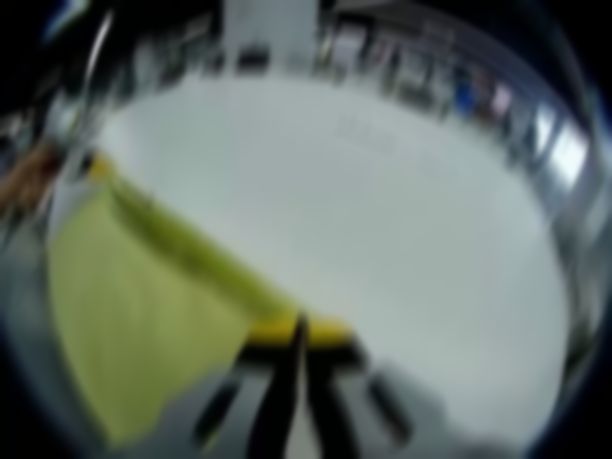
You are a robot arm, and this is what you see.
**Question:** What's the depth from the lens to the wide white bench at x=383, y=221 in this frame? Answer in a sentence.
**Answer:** The distance from the camera to the wide white bench at x=383, y=221 is 204 mm.

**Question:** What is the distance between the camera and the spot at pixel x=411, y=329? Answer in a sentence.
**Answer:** Seen from the camera, the spot at pixel x=411, y=329 lies at a depth of 131 mm.

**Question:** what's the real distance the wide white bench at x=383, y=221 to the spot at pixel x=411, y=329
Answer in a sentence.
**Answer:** A straight line from the wide white bench at x=383, y=221 to the spot at pixel x=411, y=329 would be 115 mm long.

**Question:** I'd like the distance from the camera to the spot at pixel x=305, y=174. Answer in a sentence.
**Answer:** Judging by eye, the spot at pixel x=305, y=174 is 244 mm from the camera.

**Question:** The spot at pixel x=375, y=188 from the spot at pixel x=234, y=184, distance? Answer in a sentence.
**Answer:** distance from the spot at pixel x=375, y=188 to the spot at pixel x=234, y=184 is roughly 172 mm

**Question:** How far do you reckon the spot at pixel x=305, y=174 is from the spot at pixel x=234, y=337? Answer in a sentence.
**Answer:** Going straight from the spot at pixel x=305, y=174 to the spot at pixel x=234, y=337 covers 196 mm.

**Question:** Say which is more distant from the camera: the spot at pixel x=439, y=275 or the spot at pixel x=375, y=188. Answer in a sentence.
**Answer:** For the spot at pixel x=439, y=275 versus the spot at pixel x=375, y=188, the deeper object is the spot at pixel x=375, y=188.

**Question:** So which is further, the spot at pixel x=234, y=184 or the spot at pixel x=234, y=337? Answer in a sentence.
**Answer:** Of the pair the spot at pixel x=234, y=184 and the spot at pixel x=234, y=337, the one farther out is the spot at pixel x=234, y=184.

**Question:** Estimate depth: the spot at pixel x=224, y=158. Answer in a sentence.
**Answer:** Relative to the camera, the spot at pixel x=224, y=158 sits at a depth of 261 mm.

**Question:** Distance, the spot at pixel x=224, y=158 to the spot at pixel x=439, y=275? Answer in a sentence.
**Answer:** The estimated distance from the spot at pixel x=439, y=275 to the spot at pixel x=224, y=158 is 305 mm.

